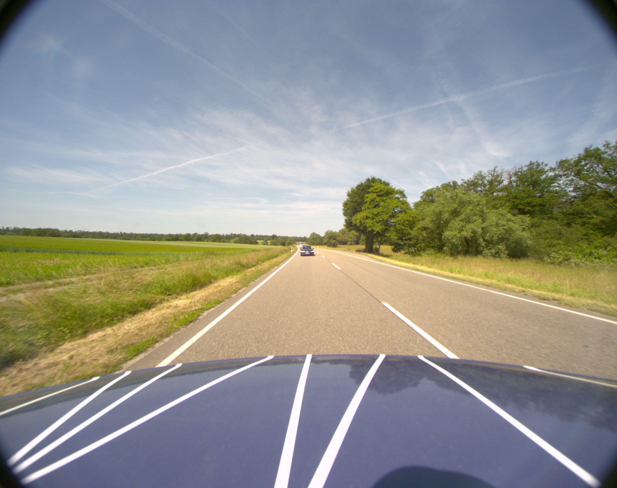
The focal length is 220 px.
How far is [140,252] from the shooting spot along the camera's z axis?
25089 millimetres

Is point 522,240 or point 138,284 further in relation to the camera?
point 522,240

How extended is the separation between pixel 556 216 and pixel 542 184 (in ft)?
53.7

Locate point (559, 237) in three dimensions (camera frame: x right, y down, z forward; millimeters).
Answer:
(37899, -1327, 32868)

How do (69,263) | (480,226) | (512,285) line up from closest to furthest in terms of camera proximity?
1. (512,285)
2. (69,263)
3. (480,226)

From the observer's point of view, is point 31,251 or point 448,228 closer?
point 31,251

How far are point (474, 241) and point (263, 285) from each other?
38.1 meters

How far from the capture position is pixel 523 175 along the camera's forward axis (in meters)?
50.1

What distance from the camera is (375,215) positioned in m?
33.0

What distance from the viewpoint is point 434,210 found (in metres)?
37.5

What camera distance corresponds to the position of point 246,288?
27.4 feet

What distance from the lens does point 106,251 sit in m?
24.4

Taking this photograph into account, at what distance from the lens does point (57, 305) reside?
4112 mm

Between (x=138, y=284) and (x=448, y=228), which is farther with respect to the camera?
(x=448, y=228)

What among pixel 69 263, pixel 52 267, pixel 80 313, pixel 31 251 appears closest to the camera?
pixel 80 313

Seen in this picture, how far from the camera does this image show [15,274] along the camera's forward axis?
10.5 metres

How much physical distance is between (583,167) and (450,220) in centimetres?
2414

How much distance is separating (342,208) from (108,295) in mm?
37642

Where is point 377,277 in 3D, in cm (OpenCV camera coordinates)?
(325, 149, 1038)

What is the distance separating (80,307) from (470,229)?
1543 inches

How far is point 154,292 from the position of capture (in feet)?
22.1

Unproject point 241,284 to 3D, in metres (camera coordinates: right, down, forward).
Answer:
(-2.98, 1.65, 9.46)

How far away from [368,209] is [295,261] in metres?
17.9
